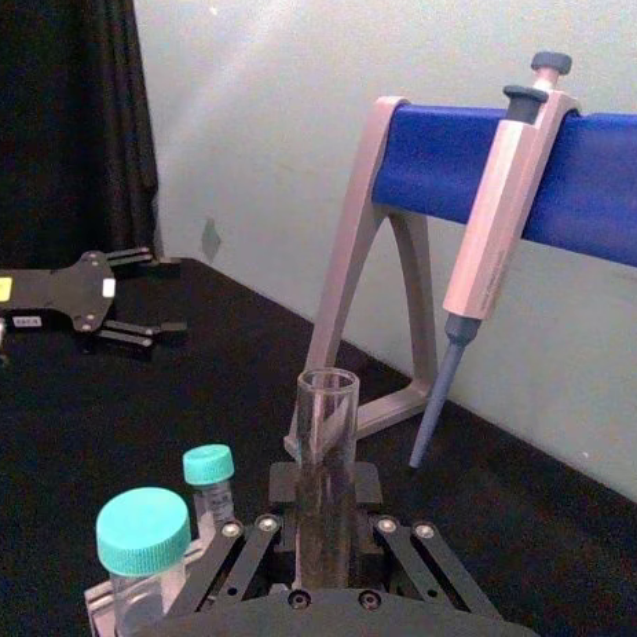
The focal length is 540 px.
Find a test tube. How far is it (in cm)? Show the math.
Pixel: (324, 383)
Endpoints: (297, 478), (352, 479)
Size in pixels = √((352 − 297)² + (479 − 478)²) = 55 px
True size ≈ 1.4 cm
Distance from the camera = focal length × true size ÷ size in pixels = 540 × 1.4 ÷ 55 = 13.7 cm
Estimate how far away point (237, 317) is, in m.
0.696
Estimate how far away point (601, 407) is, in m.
0.404
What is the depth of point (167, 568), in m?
0.194
